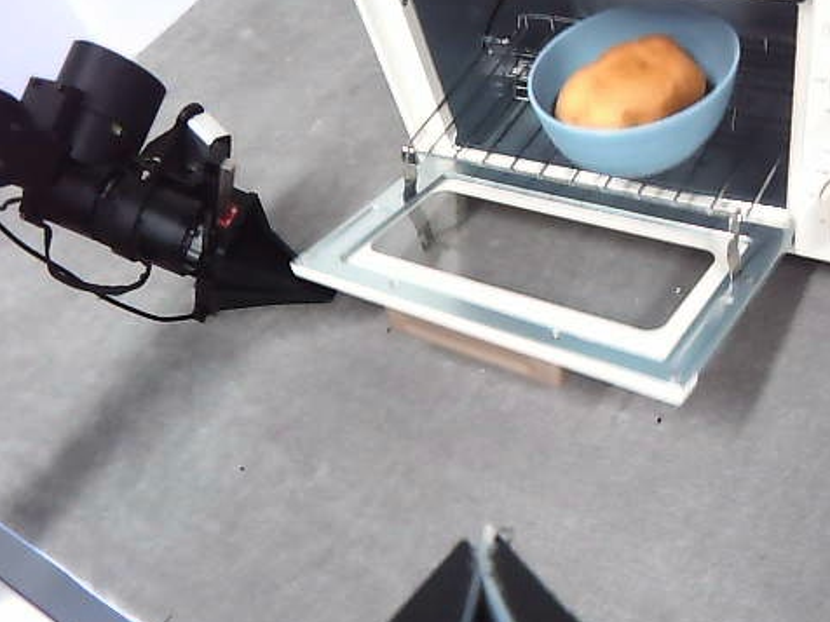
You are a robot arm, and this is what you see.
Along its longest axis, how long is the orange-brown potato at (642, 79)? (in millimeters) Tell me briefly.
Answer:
It measures roughly 85 mm.
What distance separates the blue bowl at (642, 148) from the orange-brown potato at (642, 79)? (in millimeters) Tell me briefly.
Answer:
Around 40 mm.
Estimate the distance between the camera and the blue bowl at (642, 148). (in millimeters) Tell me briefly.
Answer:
I'd estimate 445 mm.
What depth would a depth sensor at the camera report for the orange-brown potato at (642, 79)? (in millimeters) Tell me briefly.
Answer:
It's about 447 mm away.
